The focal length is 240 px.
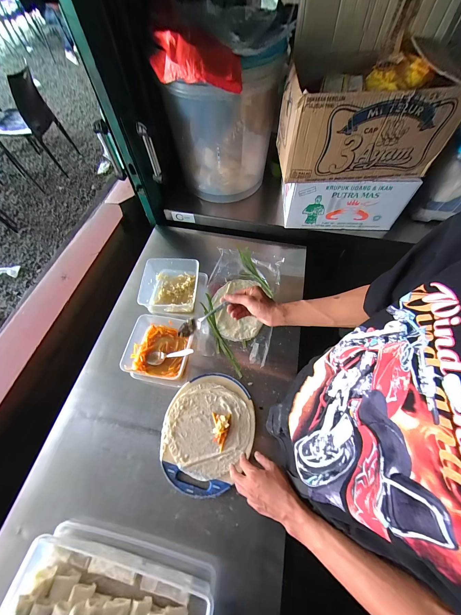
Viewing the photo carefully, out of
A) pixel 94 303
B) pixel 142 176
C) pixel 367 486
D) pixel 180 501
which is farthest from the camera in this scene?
pixel 94 303

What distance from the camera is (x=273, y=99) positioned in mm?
729

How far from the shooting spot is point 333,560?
0.350m

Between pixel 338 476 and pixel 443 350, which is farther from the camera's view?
pixel 338 476

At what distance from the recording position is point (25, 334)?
2.551 ft

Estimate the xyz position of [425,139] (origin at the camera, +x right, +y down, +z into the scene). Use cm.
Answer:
(49.3, -42.7, 59.8)

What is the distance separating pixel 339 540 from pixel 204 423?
1.124 feet

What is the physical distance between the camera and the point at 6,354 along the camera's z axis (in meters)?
0.746

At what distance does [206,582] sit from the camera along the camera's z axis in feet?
1.538

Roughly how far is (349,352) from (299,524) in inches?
11.61

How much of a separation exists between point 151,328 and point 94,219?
22.50 inches

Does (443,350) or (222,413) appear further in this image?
(222,413)

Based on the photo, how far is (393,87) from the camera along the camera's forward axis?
1.908 feet

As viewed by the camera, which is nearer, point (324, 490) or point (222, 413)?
point (324, 490)

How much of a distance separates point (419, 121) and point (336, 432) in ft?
2.363

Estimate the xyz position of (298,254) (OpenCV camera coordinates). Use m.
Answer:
(0.274, -0.214, 0.964)

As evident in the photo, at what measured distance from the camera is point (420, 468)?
0.205 meters

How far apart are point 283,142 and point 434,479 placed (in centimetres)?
74.1

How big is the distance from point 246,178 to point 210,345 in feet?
2.055

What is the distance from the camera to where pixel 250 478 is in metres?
0.475

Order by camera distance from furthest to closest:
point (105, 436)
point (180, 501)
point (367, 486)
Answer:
1. point (105, 436)
2. point (180, 501)
3. point (367, 486)

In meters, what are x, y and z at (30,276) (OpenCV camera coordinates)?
(-1.645, -0.254, 1.996)

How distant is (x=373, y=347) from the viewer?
0.312 m
